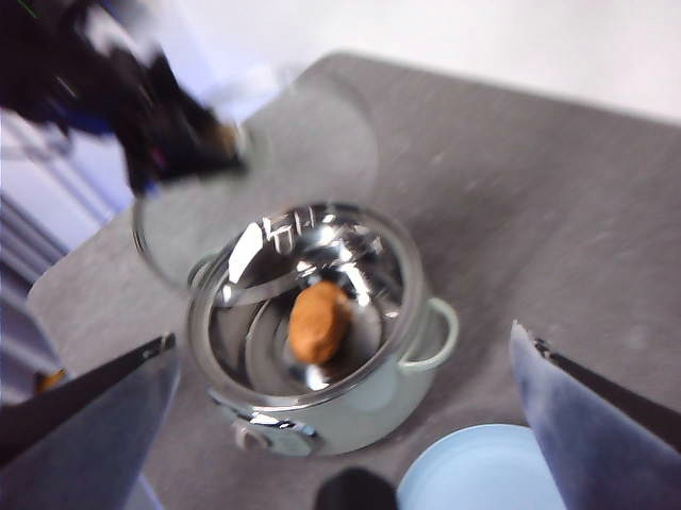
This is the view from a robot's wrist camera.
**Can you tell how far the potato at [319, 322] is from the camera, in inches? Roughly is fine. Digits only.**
19

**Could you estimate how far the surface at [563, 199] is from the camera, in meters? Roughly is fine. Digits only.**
0.61

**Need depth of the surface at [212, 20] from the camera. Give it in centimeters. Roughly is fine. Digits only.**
126

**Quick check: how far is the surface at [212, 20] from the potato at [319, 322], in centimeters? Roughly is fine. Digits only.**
108

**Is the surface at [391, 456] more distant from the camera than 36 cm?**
Yes.

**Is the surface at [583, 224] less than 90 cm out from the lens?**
Yes.

